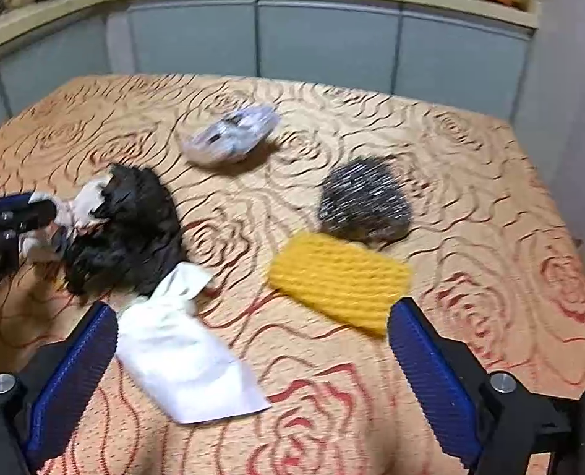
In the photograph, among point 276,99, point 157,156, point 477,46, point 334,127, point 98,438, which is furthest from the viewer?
point 477,46

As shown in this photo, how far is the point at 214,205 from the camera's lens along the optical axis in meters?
0.28

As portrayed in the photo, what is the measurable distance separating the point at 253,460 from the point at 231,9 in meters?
0.97

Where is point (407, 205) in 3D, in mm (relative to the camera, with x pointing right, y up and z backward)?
(79, 21, -253)

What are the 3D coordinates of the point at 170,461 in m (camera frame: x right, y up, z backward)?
(-0.052, -0.104, -0.145)

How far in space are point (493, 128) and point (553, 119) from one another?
546mm

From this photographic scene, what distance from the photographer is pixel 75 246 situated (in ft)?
0.60

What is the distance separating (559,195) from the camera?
31.37 inches

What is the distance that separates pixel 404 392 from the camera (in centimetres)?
17.8

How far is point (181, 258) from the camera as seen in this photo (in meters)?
0.21

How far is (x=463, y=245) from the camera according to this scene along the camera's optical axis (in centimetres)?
25.7

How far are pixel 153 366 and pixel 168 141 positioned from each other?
9.89 inches

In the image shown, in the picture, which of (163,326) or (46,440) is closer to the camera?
(46,440)

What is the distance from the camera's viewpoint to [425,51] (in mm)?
861

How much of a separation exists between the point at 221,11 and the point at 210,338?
0.92 meters

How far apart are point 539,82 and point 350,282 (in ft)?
3.09

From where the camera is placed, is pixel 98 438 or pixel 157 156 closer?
pixel 98 438

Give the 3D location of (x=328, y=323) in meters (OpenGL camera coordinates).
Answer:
(0.020, -0.048, -0.208)

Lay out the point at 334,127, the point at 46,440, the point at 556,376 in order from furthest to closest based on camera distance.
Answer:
the point at 334,127 → the point at 556,376 → the point at 46,440

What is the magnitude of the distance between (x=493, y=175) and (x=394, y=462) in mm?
279

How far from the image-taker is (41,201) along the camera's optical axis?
200mm

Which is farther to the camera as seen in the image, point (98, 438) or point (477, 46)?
point (477, 46)

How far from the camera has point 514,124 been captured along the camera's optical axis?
0.94 m
